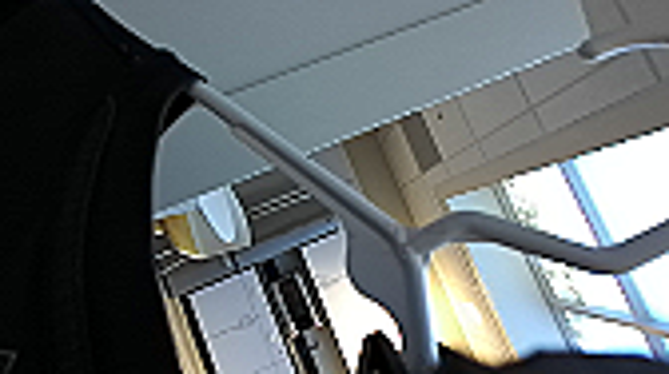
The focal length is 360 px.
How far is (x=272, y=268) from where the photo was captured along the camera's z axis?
3.638 meters

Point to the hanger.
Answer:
(328,188)
